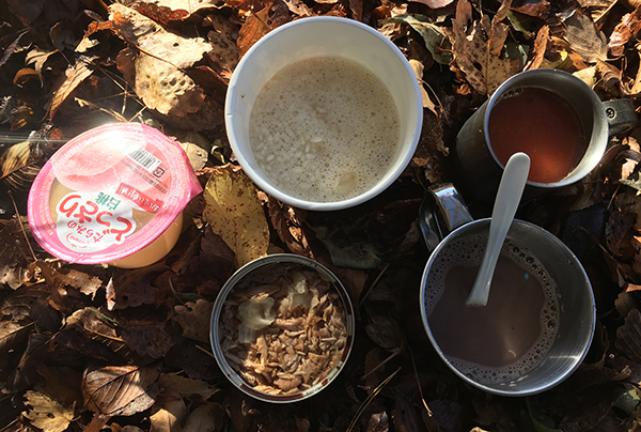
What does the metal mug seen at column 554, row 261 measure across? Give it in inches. 3.5 in
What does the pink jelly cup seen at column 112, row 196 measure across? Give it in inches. 3.6 in
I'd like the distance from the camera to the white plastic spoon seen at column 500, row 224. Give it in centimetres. 24.0 cm
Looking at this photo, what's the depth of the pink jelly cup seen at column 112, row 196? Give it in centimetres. 24.8 cm
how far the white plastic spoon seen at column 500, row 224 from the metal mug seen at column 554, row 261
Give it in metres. 0.048 m
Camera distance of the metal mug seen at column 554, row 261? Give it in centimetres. 26.0 cm
